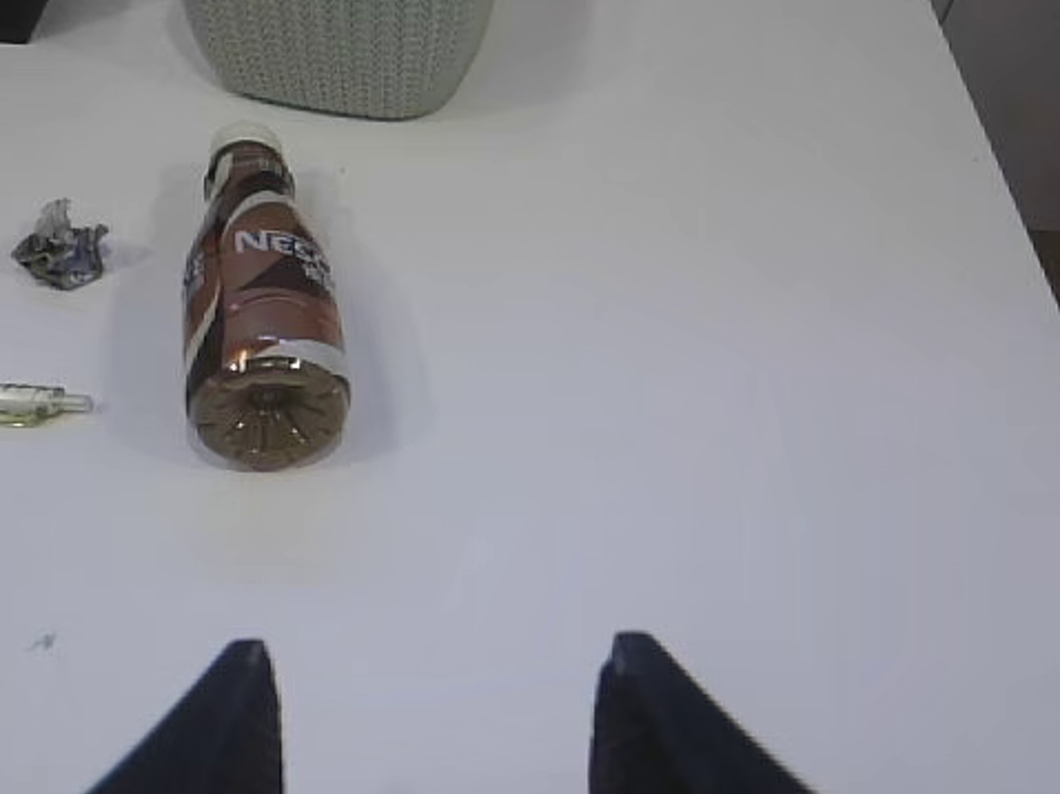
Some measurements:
| the coffee bottle at x=265, y=358 measured width | 5.2 centimeters |
